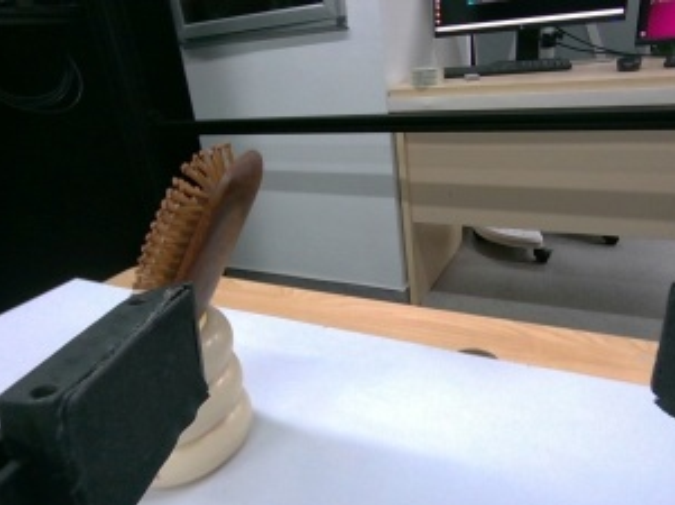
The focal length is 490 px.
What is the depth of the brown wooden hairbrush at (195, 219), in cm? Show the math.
Real span ~ 4.3 cm
Edges: (163, 205), (236, 238)
Span in the image = sqrt((236 - 163)**2 + (238 - 205)**2) = 80 px
Distance from the camera = focal length * real span / span in the image = 490 * 4.3 / 80 = 26.3 cm
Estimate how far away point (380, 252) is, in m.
1.657
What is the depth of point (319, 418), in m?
0.375
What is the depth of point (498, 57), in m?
2.050
